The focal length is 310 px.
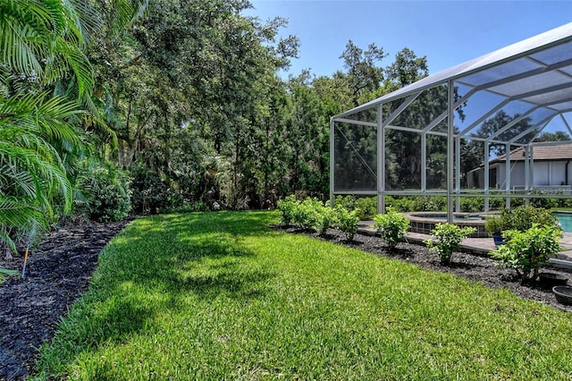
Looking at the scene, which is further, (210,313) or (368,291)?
(368,291)

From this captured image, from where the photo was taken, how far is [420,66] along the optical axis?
24.1m

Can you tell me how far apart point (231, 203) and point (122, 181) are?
5357 mm

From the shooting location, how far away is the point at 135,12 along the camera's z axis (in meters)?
4.79

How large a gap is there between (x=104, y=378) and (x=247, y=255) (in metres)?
3.66

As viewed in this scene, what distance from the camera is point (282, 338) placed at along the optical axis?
2.69m

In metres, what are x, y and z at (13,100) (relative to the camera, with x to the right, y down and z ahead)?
(-2.27, -0.75, 2.57)

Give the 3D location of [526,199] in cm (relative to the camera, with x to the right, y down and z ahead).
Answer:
(735, 29, 941)

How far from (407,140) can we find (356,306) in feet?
23.1

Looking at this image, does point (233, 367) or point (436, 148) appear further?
point (436, 148)

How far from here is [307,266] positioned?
4922 millimetres

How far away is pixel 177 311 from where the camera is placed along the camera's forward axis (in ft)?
10.6

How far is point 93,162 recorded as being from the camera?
206 inches

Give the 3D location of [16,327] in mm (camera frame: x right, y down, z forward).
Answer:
(-2573, 1310, 2943)

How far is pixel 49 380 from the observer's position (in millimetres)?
2168

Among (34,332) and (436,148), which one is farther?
(436,148)

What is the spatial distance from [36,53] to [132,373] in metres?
2.92

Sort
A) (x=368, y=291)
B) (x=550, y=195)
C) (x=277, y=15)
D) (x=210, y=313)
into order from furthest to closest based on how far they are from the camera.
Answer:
(x=277, y=15) → (x=550, y=195) → (x=368, y=291) → (x=210, y=313)

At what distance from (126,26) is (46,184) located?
334cm

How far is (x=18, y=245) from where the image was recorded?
5.81 meters

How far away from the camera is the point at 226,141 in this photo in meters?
12.4

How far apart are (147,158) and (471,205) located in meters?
12.9

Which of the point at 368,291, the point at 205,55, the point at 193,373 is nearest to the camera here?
the point at 193,373
